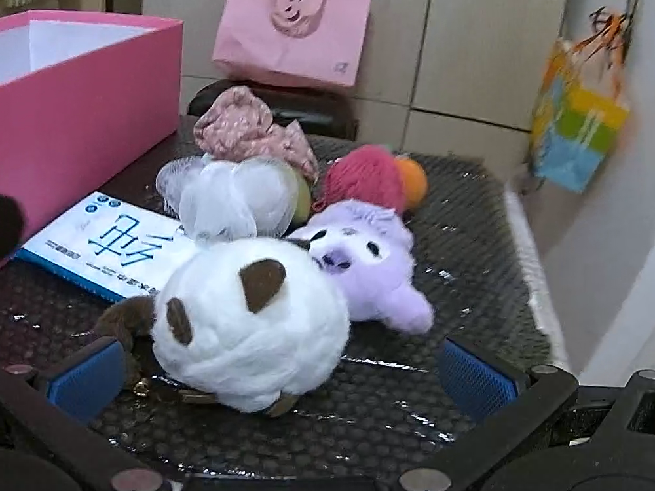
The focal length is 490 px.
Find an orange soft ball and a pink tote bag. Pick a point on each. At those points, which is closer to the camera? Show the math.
Orange soft ball: pixel (416, 183), depth ~ 36.5 cm
Pink tote bag: pixel (292, 27), depth ~ 98.5 cm
Comparison: 36.5 < 98.5
Closer to the camera: orange soft ball
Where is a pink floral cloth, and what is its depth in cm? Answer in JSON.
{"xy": [238, 127], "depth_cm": 36.5}
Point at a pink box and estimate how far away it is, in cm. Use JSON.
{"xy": [33, 107], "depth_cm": 27.4}
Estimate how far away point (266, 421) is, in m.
0.215
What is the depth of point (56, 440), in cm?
6.3
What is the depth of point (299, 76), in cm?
100.4
